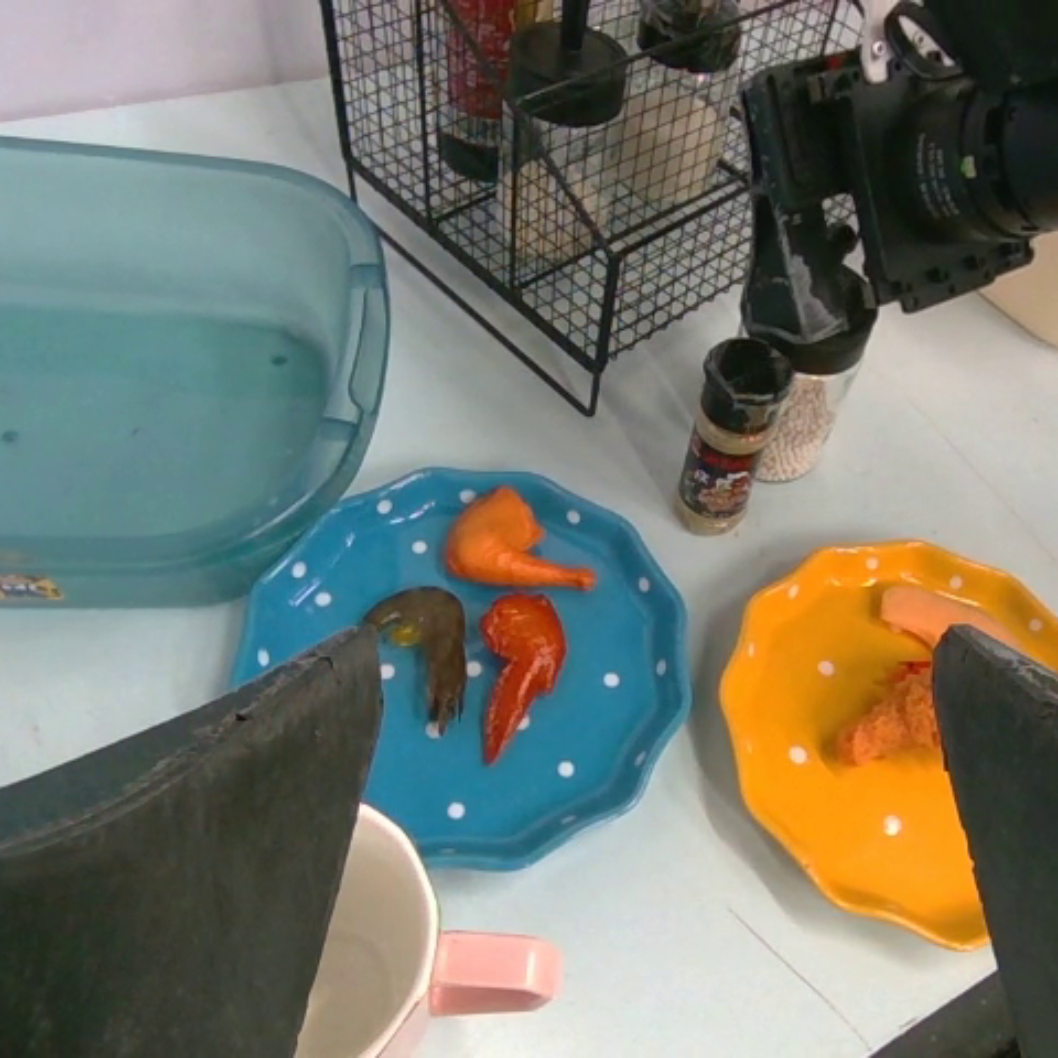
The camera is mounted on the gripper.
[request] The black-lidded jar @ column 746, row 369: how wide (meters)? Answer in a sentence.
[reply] To grasp the black-lidded jar @ column 746, row 369, the gripper must open about 0.033 meters.
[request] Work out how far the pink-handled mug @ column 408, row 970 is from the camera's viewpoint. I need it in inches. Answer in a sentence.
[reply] Seen from the camera, the pink-handled mug @ column 408, row 970 lies at a depth of 10.5 inches.
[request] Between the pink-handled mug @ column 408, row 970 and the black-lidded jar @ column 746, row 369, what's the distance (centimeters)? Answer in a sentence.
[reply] The actual distance between the pink-handled mug @ column 408, row 970 and the black-lidded jar @ column 746, row 369 is close to 27.9 centimeters.
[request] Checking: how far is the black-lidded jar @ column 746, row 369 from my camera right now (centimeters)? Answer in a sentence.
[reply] In camera coordinates, the black-lidded jar @ column 746, row 369 has a depth of 43.0 centimeters.
